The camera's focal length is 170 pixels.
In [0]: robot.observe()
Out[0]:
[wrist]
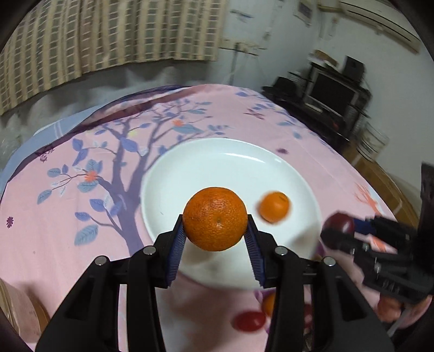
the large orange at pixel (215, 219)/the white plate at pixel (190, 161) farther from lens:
white plate
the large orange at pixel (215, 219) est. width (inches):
1.6
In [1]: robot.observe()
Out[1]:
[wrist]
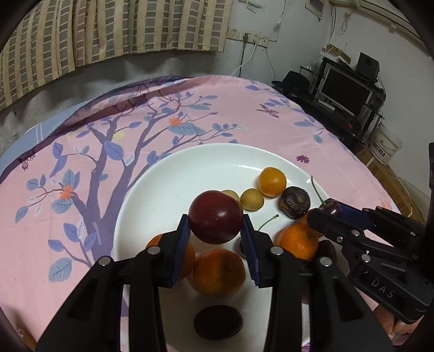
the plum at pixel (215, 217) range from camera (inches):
3.9
